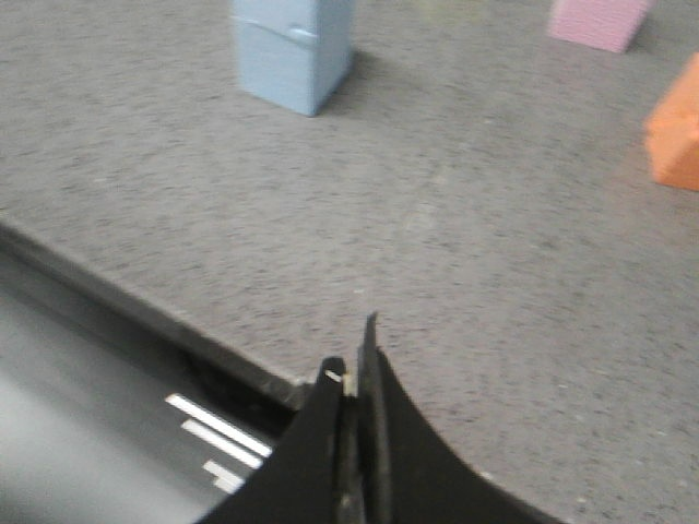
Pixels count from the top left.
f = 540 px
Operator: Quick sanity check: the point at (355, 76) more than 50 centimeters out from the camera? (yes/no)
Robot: No.
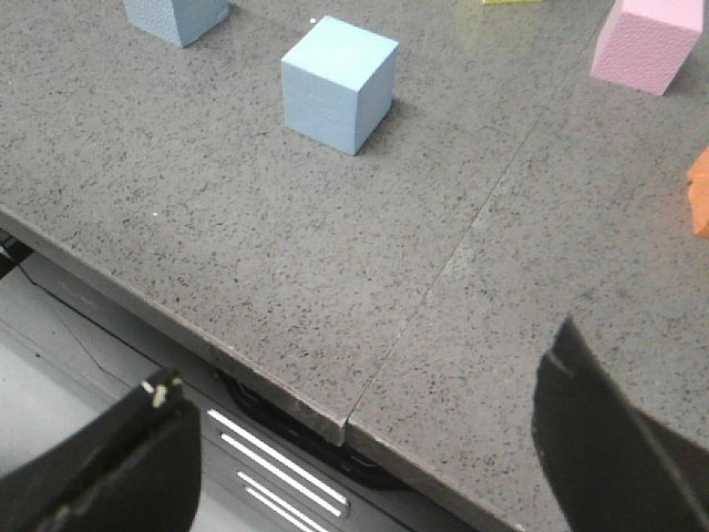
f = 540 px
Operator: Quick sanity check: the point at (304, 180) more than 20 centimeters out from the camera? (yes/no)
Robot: Yes.
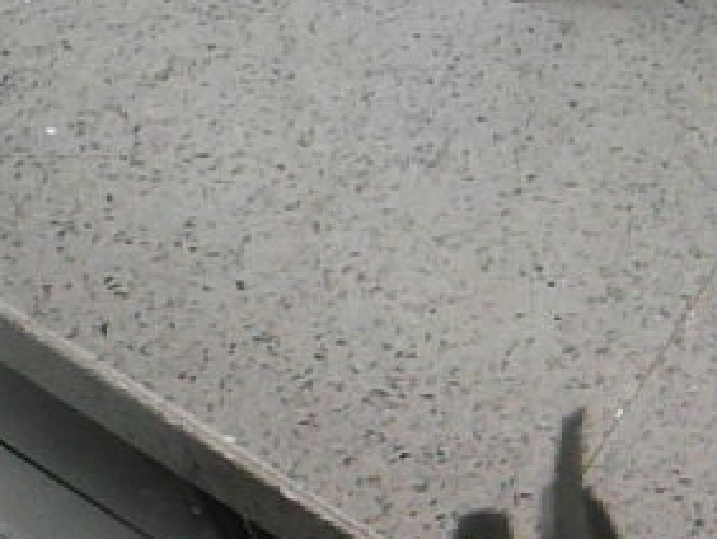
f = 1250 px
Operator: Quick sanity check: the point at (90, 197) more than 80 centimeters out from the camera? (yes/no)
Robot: No.
